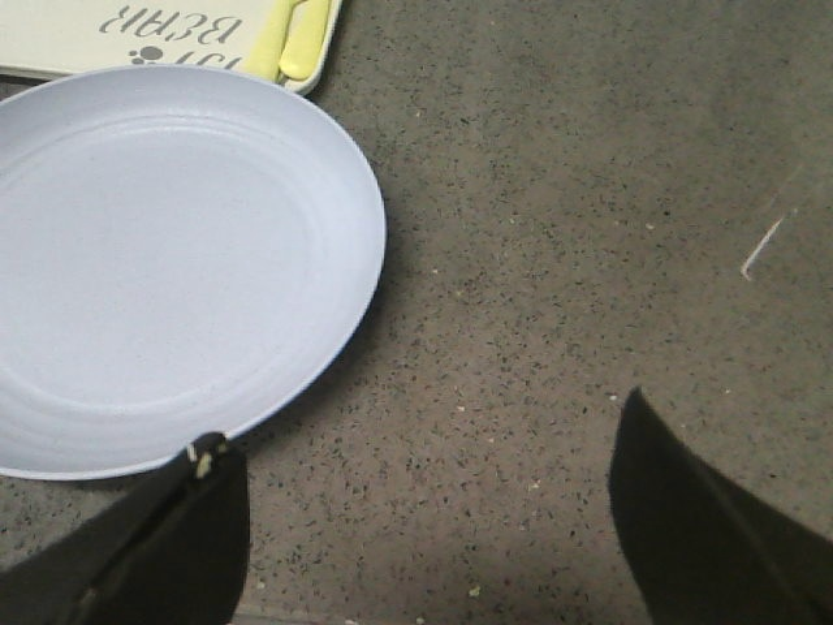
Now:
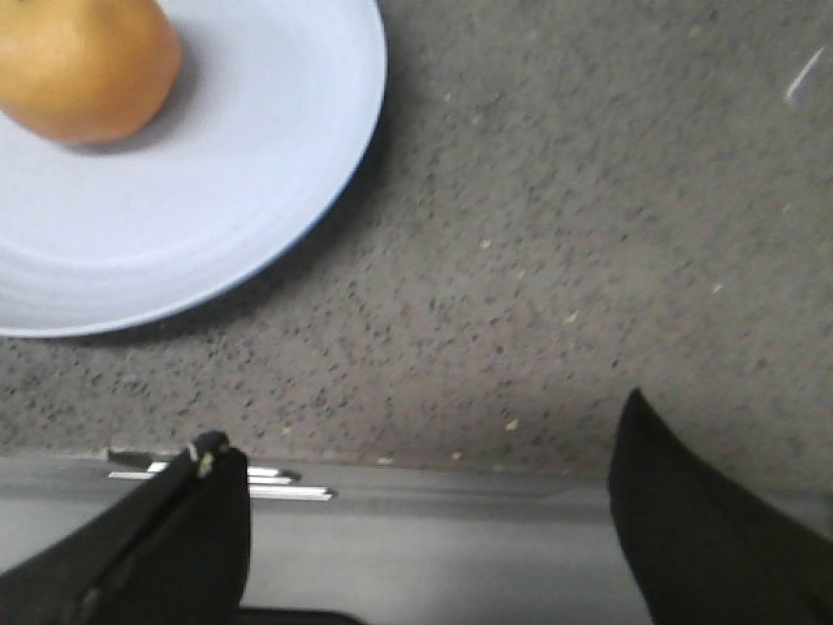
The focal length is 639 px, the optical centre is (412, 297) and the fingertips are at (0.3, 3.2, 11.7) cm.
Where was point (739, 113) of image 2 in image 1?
[688, 302]
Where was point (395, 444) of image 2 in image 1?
[362, 606]
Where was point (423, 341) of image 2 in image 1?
[398, 501]
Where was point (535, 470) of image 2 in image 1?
out of view
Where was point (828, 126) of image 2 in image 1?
[764, 318]
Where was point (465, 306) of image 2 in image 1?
[438, 468]
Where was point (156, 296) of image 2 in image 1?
[156, 445]
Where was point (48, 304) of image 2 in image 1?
[54, 447]
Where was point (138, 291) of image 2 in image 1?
[138, 438]
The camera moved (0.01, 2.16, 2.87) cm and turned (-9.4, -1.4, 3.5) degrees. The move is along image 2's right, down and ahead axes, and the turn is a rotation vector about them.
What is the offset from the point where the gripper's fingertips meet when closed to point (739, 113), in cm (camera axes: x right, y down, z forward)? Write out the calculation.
Same point in image 1: (688, 302)
Lens distortion: small
Without the rotation = (688, 302) rotated by (9.4, 1.4, -3.5) degrees = (707, 178)
Shift in y = 178 - 113 = 65 px
Pixels from centre = 178 - 297 = -119 px
Depth = (focal length × move down - pixels from centre × move ahead) / shift = (639 × 2.16 - (-119) × 2.87) / 65 = (1380.24 - (-341.53)) / 65 = 1721.77 / 65 = 26.5 cm
Right of the camera ≈ 13.4 cm
Down from the camera ≈ -7.5 cm
Offset = (right, down, depth) - fingertips = (13.4, -7.5, 26.5) - (0.3, 3.2, 11.7) = (13.1, -10.7, 14.8) cm
Would the fingertips close on that exact spot? no
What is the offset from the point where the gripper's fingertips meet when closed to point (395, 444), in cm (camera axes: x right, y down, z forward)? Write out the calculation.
Same point in image 1: (362, 606)
Lens distortion: too large to triangulate
Depth ≈ 22.4 cm
Right of the camera = (x - centre x) × depth / focal length = (395 - 412) × 22.4 / 639 = -0.6 cm
Down from the camera = (y - centre y) × depth / focal length = (444 - 297) × 22.4 / 639 = 5.2 cm
Offset = (right, down, depth) - fingertips = (-0.6, 5.2, 22.4) - (0.3, 3.2, 11.7) = (-0.9, 2.0, 10.7) cm
Would the fingertips close on that exact spot? no
